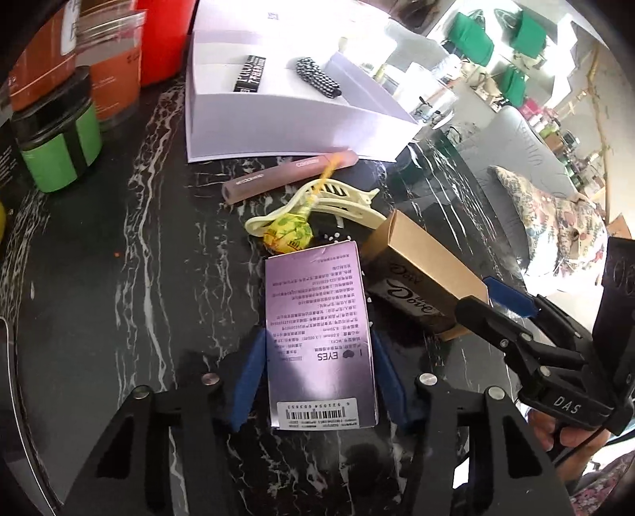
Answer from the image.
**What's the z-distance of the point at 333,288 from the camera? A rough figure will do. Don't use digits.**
Five inches

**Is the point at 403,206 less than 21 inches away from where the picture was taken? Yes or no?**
Yes

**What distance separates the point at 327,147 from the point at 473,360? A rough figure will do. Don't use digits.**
Nine inches

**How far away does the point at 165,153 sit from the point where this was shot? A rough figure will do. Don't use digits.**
Six inches

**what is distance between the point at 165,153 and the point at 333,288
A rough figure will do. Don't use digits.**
Six inches

